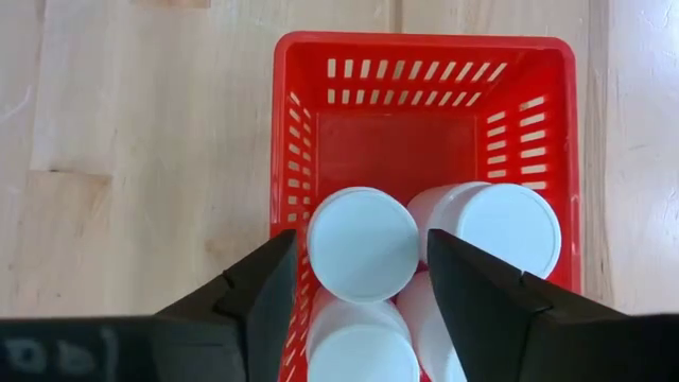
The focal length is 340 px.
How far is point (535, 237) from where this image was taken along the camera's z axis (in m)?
0.108

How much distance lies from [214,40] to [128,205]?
98 millimetres

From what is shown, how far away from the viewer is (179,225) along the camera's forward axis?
7.07 inches

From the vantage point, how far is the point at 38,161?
0.179 metres

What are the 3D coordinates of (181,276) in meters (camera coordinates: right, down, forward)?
(-0.081, 0.045, 0.179)

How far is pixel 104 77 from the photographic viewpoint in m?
0.182

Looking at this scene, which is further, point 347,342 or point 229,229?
point 229,229

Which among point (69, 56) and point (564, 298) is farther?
point (69, 56)

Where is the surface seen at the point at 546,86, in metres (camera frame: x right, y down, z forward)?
(0.082, -0.040, 0.134)

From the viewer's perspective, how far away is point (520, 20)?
0.619 ft

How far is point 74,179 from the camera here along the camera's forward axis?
179 millimetres

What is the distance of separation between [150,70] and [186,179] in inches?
2.43

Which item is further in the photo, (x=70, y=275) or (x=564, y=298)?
(x=70, y=275)

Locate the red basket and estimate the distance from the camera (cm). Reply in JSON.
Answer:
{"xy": [424, 64], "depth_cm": 13.8}

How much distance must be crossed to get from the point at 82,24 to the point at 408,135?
0.183 m

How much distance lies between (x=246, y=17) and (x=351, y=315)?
16.2 cm

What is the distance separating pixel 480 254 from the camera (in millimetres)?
85

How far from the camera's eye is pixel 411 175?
7.09 inches
